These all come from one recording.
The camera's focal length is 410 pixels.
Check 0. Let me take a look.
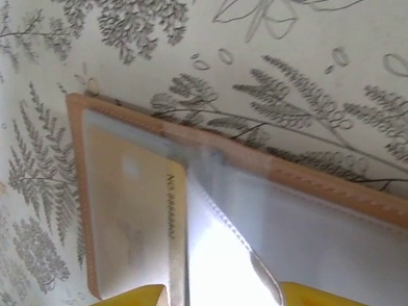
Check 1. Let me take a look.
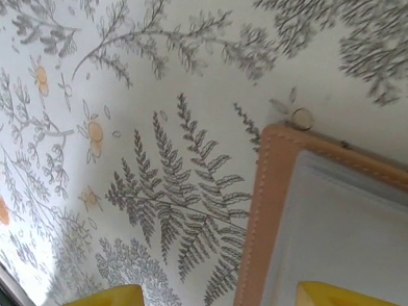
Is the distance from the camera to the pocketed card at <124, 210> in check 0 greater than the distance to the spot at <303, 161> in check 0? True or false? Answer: True.
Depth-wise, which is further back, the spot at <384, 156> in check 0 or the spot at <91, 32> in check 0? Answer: spot at <91, 32> in check 0
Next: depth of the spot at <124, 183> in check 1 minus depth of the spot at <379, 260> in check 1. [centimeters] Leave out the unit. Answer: 9.6
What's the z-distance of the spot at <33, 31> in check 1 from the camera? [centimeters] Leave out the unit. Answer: 23.9
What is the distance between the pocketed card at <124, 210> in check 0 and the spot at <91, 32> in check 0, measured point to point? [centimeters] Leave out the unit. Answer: 7.1
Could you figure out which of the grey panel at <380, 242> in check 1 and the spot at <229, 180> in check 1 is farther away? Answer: spot at <229, 180> in check 1
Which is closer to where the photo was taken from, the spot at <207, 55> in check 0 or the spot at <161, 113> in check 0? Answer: spot at <207, 55> in check 0
